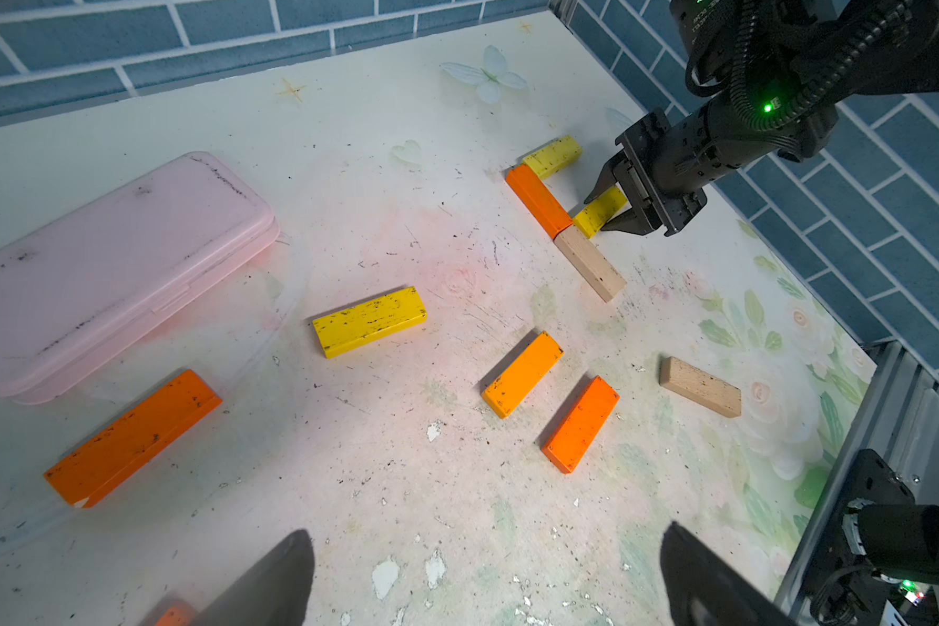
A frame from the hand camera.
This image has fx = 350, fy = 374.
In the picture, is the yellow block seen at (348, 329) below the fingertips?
No
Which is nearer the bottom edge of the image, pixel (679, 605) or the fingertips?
Pixel (679, 605)
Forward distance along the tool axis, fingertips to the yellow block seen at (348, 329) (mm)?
196mm
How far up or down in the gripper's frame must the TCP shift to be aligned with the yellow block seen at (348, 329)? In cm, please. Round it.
Down: 4cm
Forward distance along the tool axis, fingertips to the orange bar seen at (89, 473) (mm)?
94mm
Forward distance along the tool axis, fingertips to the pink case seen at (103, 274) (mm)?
169mm
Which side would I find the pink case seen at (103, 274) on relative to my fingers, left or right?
Left
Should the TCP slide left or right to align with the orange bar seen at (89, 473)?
Left
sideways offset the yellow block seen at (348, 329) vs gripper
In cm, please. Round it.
Left: 11cm
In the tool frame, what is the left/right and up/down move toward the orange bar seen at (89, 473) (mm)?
Left: 244mm, then down: 82mm
